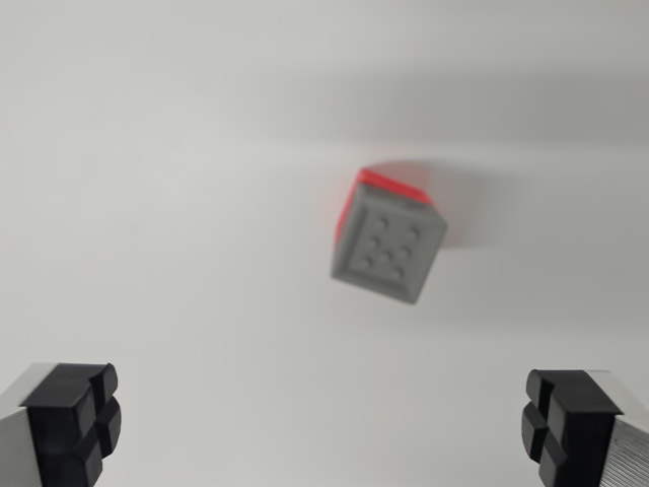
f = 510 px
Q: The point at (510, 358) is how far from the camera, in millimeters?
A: 433 millimeters
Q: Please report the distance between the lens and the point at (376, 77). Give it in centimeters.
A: 38.2 centimeters
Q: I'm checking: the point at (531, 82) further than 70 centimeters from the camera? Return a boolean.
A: False
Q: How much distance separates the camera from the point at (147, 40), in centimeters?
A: 38.1 centimeters
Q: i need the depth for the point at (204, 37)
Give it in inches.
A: 14.9 inches
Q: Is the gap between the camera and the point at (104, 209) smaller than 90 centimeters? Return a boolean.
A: True
